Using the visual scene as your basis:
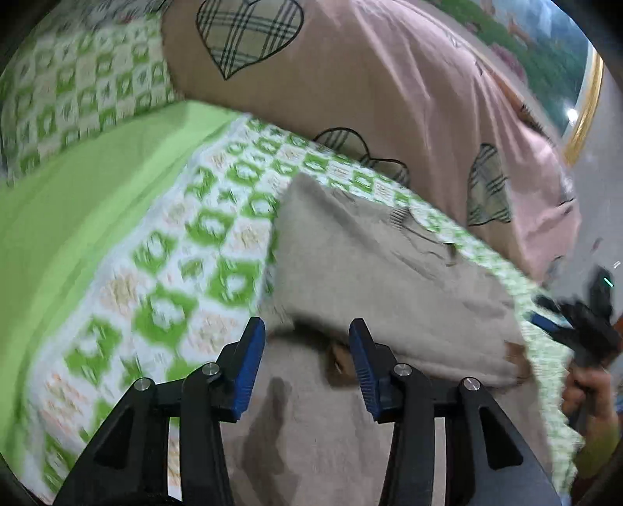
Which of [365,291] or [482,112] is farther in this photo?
[482,112]

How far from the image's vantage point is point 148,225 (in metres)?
0.18

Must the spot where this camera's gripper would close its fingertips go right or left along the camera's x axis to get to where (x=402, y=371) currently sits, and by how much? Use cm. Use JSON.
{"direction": "right", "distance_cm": 3.3}

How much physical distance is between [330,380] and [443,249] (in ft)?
1.00

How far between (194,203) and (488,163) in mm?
543

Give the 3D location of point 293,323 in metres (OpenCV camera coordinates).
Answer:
(-0.010, 0.045, 0.166)

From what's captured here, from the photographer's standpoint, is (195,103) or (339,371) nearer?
(339,371)

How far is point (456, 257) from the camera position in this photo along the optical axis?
1.168 ft

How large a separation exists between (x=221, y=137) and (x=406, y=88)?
0.31 metres

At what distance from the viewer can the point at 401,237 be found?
31.3cm

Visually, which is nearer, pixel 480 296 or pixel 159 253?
pixel 159 253

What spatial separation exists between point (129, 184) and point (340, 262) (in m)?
0.24

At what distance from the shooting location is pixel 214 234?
20.9cm

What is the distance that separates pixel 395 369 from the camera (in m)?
0.07

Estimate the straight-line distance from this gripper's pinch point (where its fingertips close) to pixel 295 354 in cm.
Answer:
4.7

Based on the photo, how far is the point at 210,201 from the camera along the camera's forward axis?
0.23 m

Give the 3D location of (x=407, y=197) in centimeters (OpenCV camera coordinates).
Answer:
(18.7, -11.7, 40.7)

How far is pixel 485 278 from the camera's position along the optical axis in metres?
0.37

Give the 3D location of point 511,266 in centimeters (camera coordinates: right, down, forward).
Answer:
(59.0, 1.7, 50.7)

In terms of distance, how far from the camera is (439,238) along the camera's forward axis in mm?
392

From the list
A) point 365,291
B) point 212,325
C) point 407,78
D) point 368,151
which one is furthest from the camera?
point 368,151

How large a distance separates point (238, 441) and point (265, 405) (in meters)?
0.03

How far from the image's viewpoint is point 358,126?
1.211 feet

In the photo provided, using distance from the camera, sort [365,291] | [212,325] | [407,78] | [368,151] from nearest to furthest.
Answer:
1. [212,325]
2. [365,291]
3. [407,78]
4. [368,151]

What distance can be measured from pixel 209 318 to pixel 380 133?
1.292 ft

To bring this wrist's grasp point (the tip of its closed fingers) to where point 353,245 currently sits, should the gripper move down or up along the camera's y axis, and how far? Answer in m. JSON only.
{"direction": "up", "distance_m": 0.050}

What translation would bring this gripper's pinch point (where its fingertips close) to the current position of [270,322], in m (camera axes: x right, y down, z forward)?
(-0.025, 0.008, 0.030)
